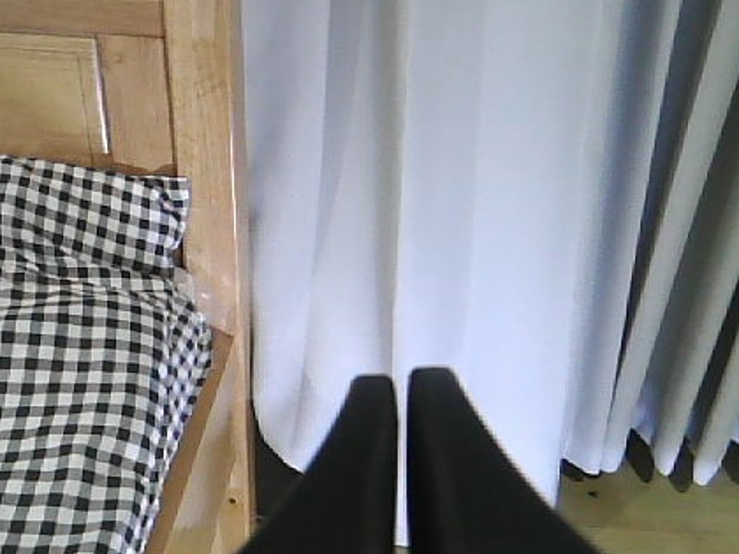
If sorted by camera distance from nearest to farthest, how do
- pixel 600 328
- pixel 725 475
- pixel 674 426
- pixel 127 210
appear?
pixel 127 210 → pixel 600 328 → pixel 674 426 → pixel 725 475

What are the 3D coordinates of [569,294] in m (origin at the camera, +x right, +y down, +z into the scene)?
(0.239, 0.021, 1.040)

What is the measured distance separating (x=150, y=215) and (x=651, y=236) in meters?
0.649

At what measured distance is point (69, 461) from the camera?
0.673 m

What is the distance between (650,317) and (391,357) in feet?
1.293

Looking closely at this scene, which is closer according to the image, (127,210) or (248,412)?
(127,210)

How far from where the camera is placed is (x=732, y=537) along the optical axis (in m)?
1.318

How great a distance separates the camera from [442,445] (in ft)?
0.317

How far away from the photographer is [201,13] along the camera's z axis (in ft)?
2.643

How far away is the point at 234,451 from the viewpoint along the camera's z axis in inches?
43.14

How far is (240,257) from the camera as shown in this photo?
96.7 centimetres

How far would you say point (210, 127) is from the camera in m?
0.867

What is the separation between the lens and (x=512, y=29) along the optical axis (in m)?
0.910

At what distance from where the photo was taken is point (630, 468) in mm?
1424

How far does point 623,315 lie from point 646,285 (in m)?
0.054

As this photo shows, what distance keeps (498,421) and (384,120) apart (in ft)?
1.390

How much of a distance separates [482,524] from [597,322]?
3.803ft

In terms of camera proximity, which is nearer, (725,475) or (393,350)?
(393,350)

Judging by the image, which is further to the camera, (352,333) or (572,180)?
(352,333)

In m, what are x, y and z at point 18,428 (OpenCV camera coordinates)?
(-0.267, 0.115, 0.692)

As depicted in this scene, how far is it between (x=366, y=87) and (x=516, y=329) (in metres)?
0.349

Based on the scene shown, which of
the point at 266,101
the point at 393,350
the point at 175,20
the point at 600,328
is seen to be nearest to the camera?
the point at 175,20

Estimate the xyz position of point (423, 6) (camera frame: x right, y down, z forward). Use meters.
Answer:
(0.054, -0.272, 0.860)
